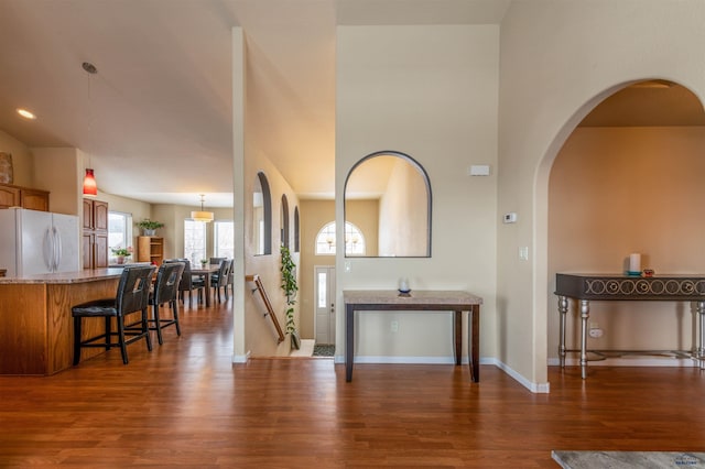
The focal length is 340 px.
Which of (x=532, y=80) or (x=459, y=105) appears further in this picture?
(x=459, y=105)

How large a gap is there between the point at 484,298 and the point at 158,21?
4.26m

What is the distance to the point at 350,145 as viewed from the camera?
3.49 m

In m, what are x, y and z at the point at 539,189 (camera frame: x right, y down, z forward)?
(1.53, -0.37, 2.82)

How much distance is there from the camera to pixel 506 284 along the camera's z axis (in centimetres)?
334

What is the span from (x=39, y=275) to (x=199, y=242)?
24.1ft

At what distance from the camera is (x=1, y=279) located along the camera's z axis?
3.06 m

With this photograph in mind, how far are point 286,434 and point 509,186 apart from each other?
9.14 feet

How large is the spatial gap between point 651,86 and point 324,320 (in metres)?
7.37

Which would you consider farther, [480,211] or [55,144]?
[55,144]

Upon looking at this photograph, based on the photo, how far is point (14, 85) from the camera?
4.47m

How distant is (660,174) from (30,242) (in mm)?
7853

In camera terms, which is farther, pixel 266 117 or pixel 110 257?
pixel 110 257

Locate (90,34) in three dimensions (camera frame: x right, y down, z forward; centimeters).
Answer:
(-274, -210, 361)

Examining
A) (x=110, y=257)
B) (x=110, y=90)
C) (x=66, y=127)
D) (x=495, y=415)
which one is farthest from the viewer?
(x=110, y=257)

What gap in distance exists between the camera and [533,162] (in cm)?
286

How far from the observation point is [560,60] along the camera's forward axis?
2586 mm

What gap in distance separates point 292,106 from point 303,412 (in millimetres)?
3542

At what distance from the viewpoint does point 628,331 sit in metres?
3.43

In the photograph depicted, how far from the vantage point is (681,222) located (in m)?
3.39

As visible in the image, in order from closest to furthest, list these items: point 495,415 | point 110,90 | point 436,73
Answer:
point 495,415 < point 436,73 < point 110,90

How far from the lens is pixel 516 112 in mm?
3176

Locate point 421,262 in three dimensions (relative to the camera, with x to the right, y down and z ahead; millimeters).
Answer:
(708, 289, 3541)
